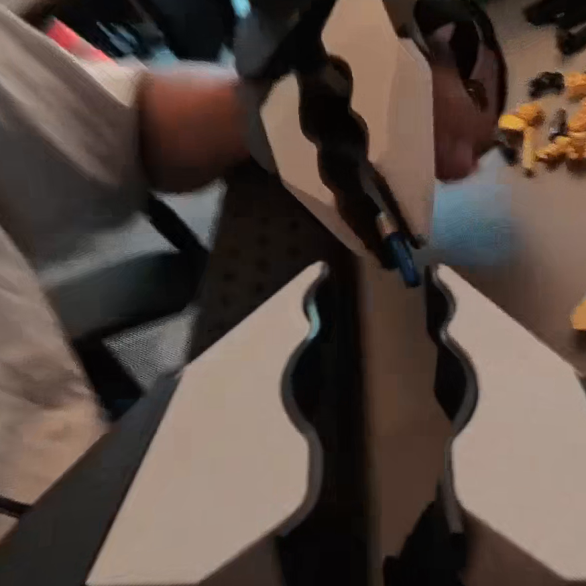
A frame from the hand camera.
more distant of the surface at (267,15) / the surface at (22,239) ... surface at (22,239)
distant one of the surface at (111,144), the surface at (432,64) ... surface at (111,144)
distance from camera to the surface at (584,22) (centimetres) ... 36.3
